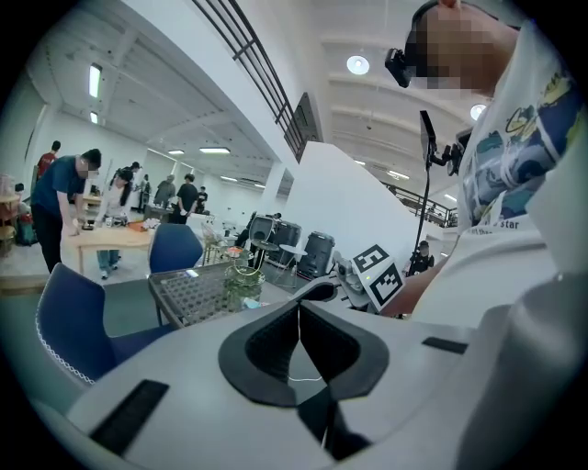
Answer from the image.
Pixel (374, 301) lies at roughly 0.6 feet from the camera.
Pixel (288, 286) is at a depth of 8.1 feet.
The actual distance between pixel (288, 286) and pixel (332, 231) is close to 6.2 feet.
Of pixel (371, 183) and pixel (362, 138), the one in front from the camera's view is pixel (371, 183).
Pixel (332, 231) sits 11.8 feet from the camera.
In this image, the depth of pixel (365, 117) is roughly 13.8 feet.
